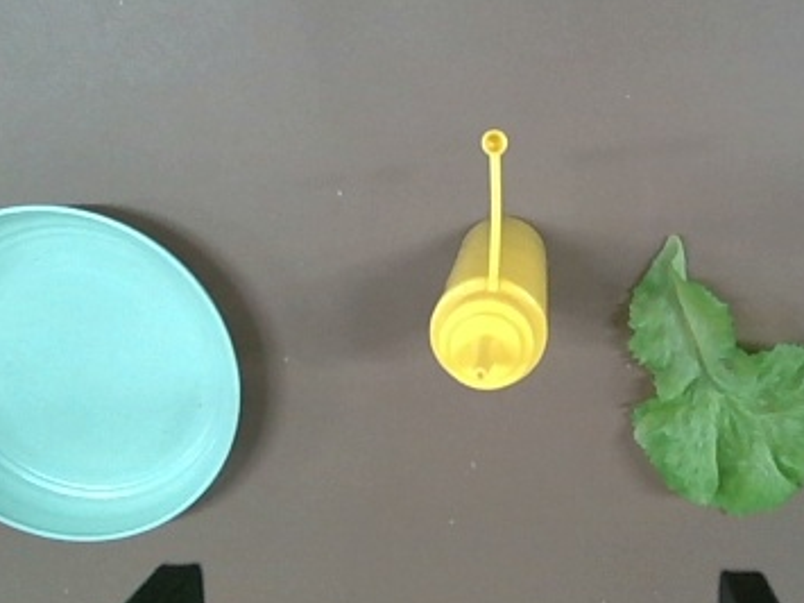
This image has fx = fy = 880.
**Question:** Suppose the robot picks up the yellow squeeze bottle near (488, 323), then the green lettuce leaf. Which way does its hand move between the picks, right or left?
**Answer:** right

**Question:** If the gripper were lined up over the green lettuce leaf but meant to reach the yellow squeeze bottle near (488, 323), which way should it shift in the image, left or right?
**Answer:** left

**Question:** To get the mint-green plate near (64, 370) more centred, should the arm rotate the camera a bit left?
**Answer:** yes

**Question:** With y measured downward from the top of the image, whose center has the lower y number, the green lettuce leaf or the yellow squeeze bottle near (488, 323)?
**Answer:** the yellow squeeze bottle

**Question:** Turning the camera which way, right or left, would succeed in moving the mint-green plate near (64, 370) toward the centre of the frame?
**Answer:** left

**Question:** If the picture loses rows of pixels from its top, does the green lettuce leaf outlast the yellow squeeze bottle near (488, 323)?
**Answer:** yes

